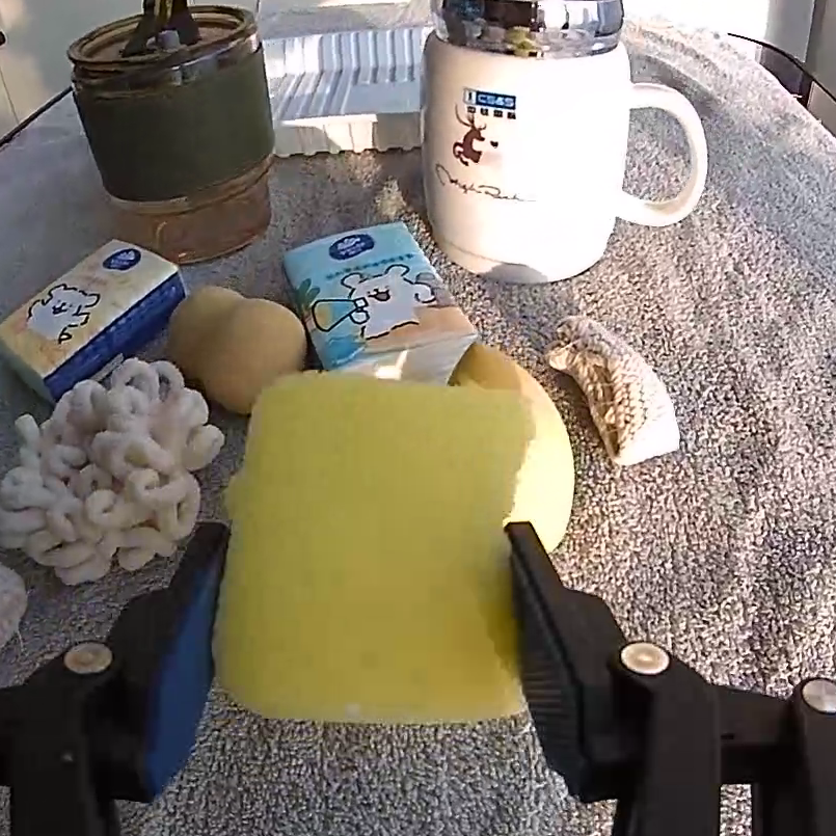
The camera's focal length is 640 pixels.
In an unmirrored copy of the camera image, which side of the white mug at pixel x=526, y=140 would the yellow sponge at pixel x=363, y=599 appear on: left or right?
left
Is `depth(the yellow sponge at pixel x=363, y=599) - depth(the white mug at pixel x=526, y=140)` negative or positive?
negative
Suppose something hits the white mug at pixel x=526, y=140 on the side opposite the yellow sponge at pixel x=363, y=599. Does the white mug at pixel x=526, y=140 move right or left in the image?
left
